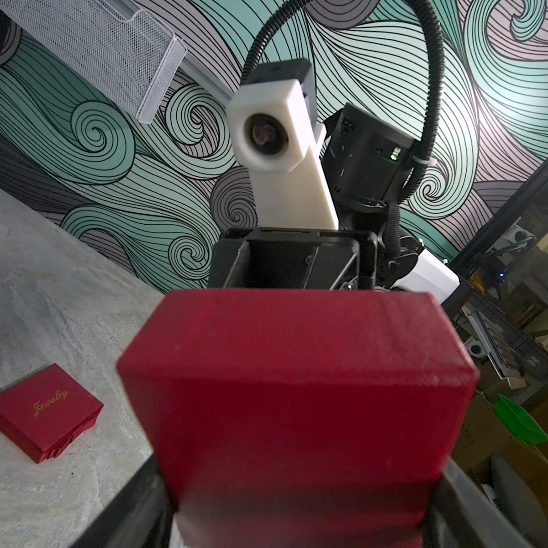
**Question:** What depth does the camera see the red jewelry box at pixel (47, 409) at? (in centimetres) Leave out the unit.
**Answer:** 36.6

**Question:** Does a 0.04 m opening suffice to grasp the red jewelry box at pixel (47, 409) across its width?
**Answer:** No.

